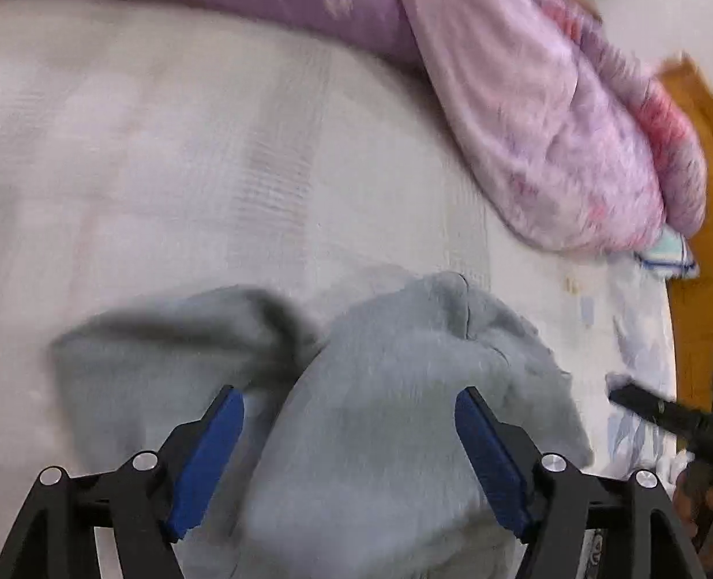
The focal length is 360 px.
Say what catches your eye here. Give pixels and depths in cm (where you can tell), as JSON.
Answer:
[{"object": "grey fleece garment", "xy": [394, 436]}, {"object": "pink floral quilt", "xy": [551, 118], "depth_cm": 40.9}, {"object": "white bed sheet", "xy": [119, 170], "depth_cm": 20.4}]

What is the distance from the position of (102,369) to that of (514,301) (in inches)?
16.18

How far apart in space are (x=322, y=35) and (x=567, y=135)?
36.5cm

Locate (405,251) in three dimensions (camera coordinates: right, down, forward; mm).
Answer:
(45, -35, 323)

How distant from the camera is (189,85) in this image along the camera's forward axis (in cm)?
24.9

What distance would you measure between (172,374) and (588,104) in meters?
0.66

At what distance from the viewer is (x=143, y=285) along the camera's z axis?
20.0cm

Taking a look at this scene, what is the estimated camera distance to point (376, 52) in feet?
1.28

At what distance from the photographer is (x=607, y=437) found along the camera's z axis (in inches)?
18.25

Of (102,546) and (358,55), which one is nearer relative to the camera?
(102,546)

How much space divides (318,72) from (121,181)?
9.30 inches

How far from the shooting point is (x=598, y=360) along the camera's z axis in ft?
1.63

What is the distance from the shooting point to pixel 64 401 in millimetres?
149

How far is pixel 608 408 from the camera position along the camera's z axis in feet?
1.59

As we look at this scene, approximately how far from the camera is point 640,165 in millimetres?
486

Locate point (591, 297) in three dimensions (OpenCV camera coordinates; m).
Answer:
(0.417, 0.011, 0.531)

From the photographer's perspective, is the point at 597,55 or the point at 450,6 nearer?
the point at 450,6

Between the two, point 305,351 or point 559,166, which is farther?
point 559,166
